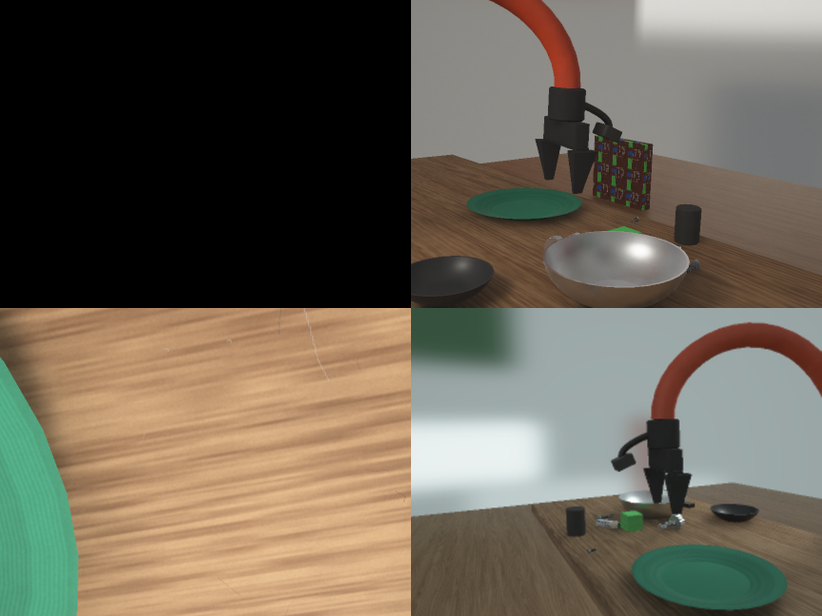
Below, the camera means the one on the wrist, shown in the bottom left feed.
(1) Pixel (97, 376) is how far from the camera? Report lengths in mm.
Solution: 175
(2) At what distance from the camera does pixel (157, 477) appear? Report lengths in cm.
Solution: 18.7
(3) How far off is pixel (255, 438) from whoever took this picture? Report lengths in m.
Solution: 0.181
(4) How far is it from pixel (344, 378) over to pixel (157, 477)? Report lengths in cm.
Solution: 6.6
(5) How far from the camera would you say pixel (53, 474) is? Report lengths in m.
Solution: 0.167
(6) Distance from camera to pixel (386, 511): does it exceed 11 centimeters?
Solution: yes
